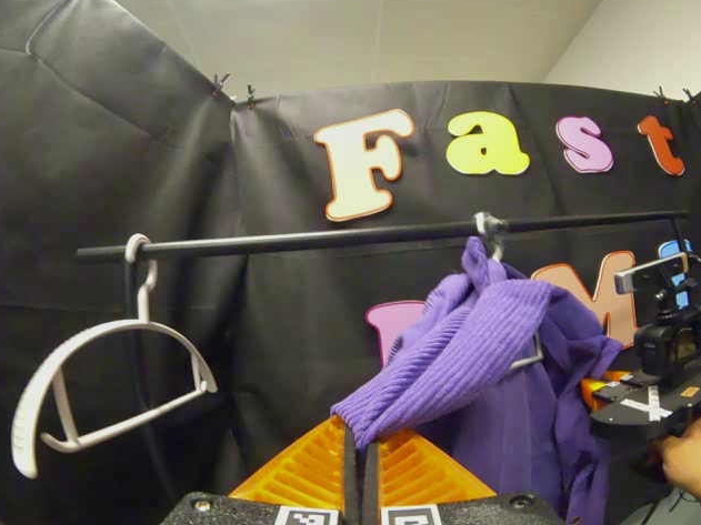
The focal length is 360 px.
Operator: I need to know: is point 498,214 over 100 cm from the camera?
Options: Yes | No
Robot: No
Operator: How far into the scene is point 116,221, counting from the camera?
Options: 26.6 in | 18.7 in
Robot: 18.7 in
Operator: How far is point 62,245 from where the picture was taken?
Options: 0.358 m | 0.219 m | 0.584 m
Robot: 0.358 m
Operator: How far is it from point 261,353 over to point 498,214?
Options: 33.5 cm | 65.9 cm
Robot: 65.9 cm
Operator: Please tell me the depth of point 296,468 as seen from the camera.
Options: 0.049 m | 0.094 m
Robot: 0.094 m
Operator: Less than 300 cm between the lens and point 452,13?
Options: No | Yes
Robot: Yes
